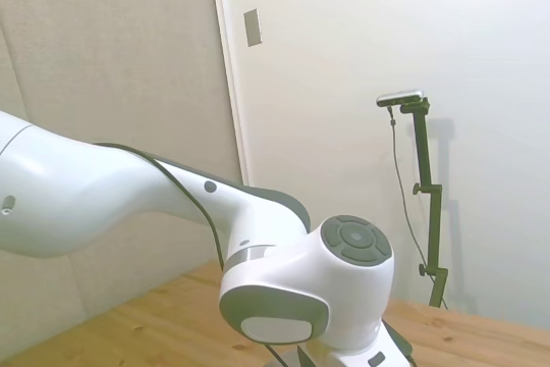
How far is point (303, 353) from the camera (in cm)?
59.0
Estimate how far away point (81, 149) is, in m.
0.351
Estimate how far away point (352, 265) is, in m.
0.359
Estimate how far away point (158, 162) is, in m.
0.422
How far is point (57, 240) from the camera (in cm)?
32.8
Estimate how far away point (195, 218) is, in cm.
46.7
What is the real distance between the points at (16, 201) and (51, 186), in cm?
2.6
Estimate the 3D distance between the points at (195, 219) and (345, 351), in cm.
22.6
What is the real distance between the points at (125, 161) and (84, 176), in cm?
5.6
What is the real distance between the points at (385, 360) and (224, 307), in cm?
19.1
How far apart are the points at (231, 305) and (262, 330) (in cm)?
4.1
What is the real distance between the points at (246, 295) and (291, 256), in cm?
5.6
